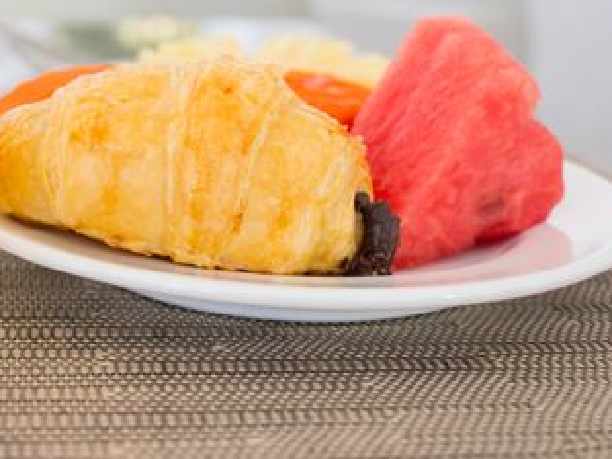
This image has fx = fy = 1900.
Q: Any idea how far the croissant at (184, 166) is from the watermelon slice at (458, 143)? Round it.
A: 0.08 m
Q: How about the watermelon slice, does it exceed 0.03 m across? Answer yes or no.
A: Yes
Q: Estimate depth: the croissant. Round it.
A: 0.43 m
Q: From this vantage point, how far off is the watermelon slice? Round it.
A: 0.47 m
